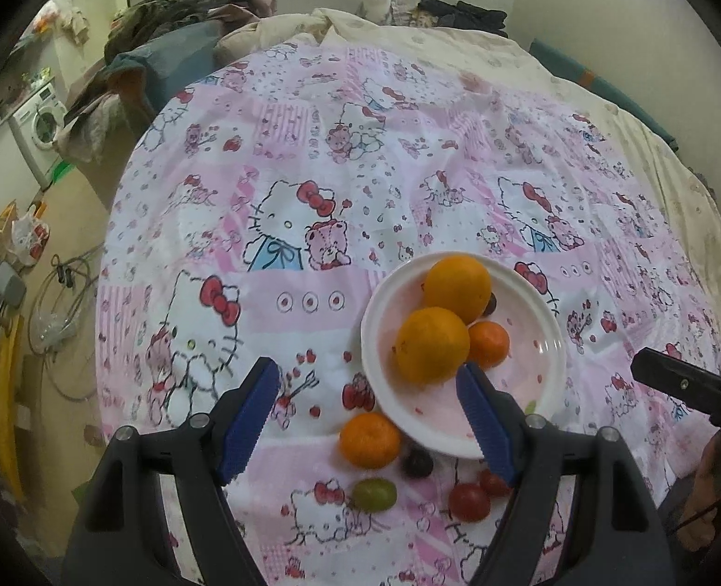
depth to point [283, 303] (cm): 24.4
estimated depth of point [444, 80] (cm): 55.1
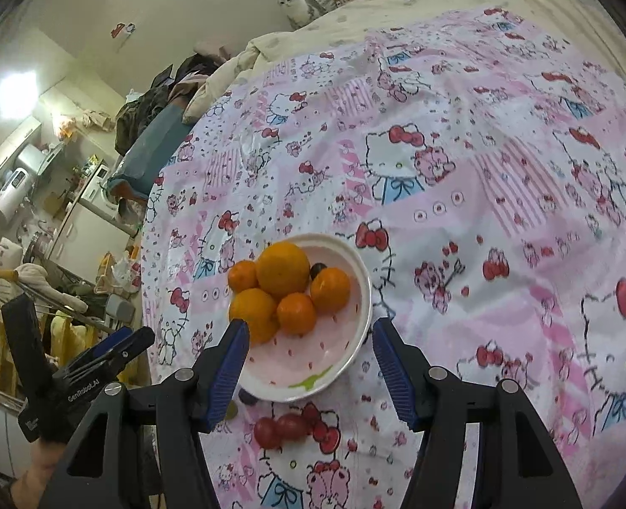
depth to point [372, 222] (cm): 28.3
estimated depth of point [454, 325] (cm): 19.9
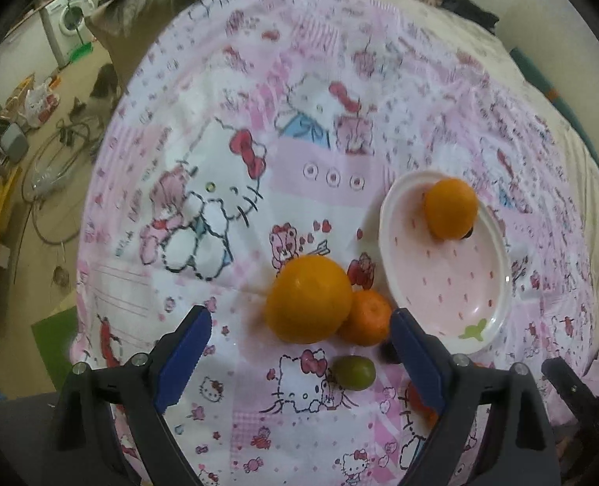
depth to point [165, 134] (cm): 19.5
estimated depth of point [217, 205] (cm): 17.2
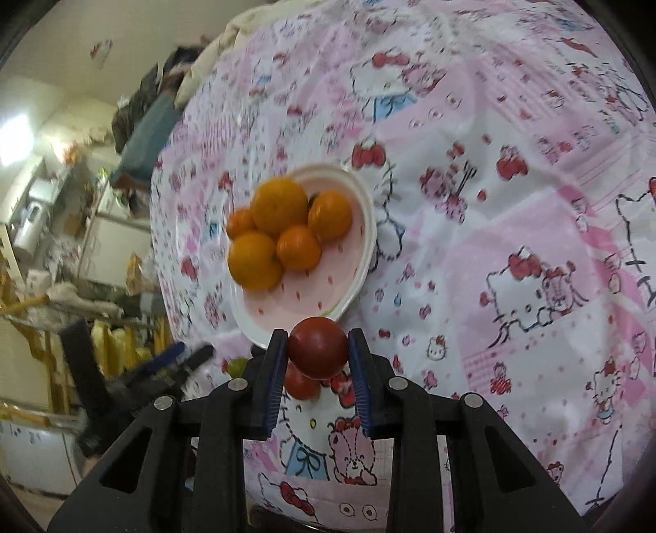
depth to point [197, 186] (cm): 46.1
estimated depth of point [341, 201] (cm): 21.7
